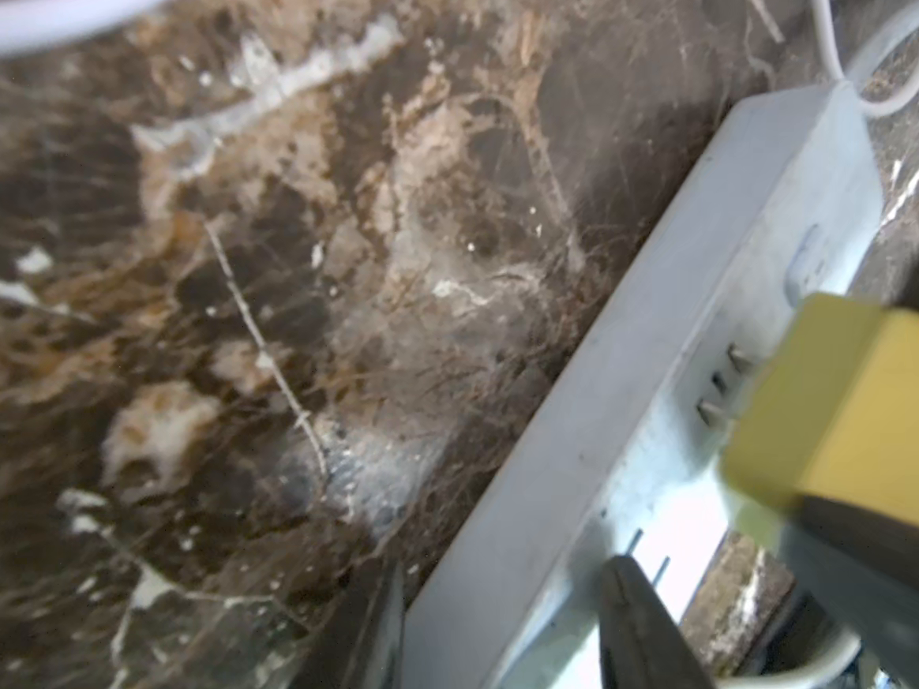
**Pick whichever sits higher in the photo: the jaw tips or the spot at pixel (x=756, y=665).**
the jaw tips

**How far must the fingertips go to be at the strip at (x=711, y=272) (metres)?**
0.070

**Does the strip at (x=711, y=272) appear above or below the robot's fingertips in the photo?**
above

